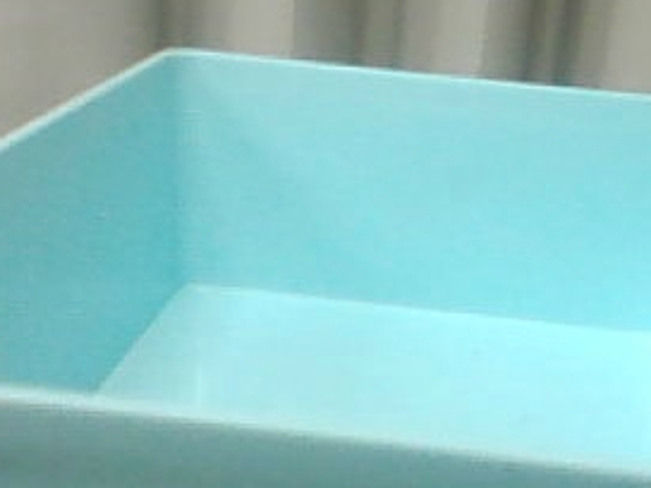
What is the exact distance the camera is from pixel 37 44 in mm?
657

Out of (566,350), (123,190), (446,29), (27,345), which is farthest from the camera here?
(446,29)

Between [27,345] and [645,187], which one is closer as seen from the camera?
[27,345]

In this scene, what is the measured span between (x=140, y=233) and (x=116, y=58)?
0.749 ft

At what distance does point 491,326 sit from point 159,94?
0.16m

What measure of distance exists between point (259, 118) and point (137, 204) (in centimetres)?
6.8

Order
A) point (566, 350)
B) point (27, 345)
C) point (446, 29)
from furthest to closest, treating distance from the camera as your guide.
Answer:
point (446, 29) > point (566, 350) > point (27, 345)

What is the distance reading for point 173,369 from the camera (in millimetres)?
431

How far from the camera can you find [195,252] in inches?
19.91

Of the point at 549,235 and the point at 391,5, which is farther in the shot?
the point at 391,5

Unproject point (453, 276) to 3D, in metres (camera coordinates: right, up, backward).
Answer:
(0.054, -0.014, -0.492)

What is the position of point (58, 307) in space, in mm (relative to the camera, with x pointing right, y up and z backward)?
(-84, -20, -377)

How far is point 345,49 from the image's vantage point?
2.206ft

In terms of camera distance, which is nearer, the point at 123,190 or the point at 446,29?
the point at 123,190

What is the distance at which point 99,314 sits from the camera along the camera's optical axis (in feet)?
1.36

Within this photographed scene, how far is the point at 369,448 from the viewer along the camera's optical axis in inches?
7.43

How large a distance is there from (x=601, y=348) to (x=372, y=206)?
111 mm

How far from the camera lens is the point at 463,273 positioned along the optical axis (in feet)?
1.61

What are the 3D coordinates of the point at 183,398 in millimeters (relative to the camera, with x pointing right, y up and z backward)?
(-49, -54, -410)

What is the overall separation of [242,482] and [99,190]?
231mm

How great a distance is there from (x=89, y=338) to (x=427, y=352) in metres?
0.13

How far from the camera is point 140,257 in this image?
45.4cm

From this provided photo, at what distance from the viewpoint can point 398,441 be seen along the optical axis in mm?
188
